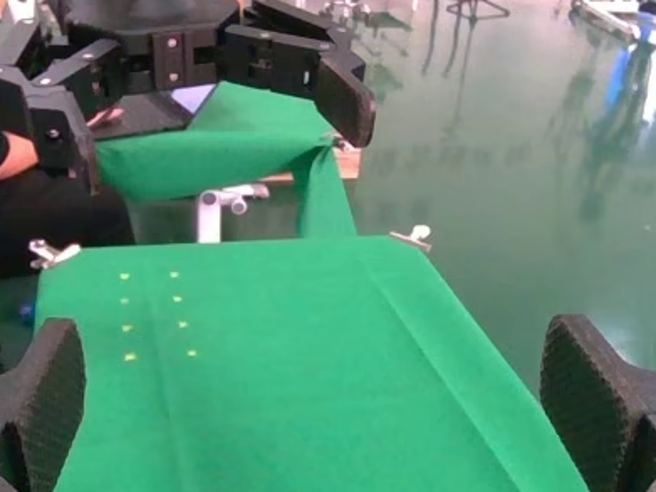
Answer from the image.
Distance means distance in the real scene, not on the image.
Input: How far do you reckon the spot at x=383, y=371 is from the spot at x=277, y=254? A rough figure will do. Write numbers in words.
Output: thirty-one centimetres
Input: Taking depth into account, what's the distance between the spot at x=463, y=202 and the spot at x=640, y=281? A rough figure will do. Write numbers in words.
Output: sixty-two centimetres
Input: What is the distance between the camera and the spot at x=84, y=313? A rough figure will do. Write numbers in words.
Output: ninety-seven centimetres
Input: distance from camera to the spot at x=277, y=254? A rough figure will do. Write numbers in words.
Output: one hundred twelve centimetres
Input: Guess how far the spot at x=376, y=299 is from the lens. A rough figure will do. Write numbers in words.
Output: one hundred two centimetres
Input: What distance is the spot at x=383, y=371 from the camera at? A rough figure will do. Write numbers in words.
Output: eighty-nine centimetres
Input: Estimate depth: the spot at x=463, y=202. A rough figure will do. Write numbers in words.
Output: two hundred fifty-two centimetres
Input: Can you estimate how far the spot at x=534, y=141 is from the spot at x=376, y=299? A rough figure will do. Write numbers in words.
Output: two hundred thirteen centimetres
